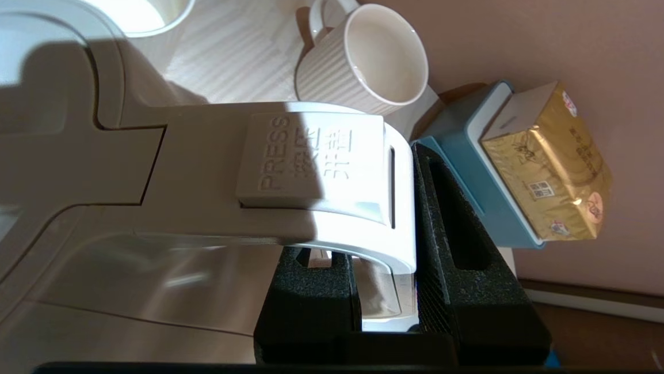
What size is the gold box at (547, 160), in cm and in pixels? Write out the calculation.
Real span: about 16.9 cm
Endpoints: (511, 95), (591, 238)
Span in pixels = sqrt((591 - 511)^2 + (238 - 95)^2) = 164 px
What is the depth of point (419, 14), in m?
0.41
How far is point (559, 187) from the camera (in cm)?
35.4
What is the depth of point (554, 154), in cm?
34.3
